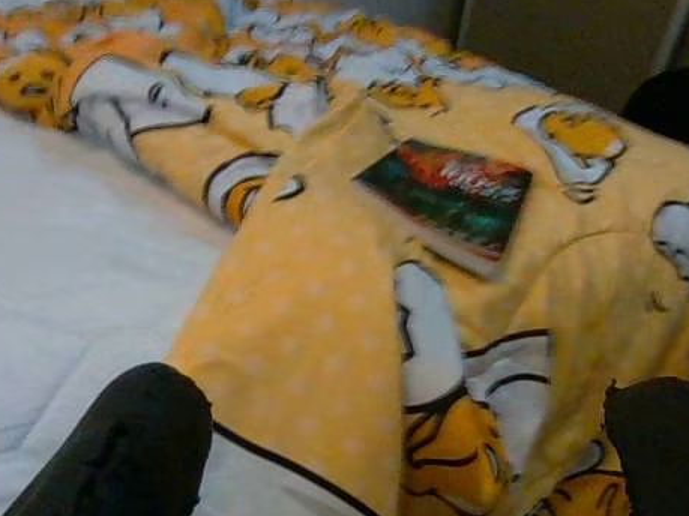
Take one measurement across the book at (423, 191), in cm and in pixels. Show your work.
Actual size ≈ 13.9 cm
Endpoints: (365, 169), (515, 227)
Size in the image = √((515 - 365)² + (227 - 169)²) = 161 px
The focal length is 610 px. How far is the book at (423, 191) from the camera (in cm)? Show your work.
Distance from the camera = focal length × actual size / size in the image = 610 × 13.9 / 161 = 52.7 cm
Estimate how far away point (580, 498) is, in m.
0.726
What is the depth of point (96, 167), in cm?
57.5
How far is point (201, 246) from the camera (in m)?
0.486
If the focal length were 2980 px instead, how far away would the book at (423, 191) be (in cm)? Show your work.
Distance from the camera = focal length × actual size / size in the image = 2980 × 13.9 / 161 = 257.3 cm
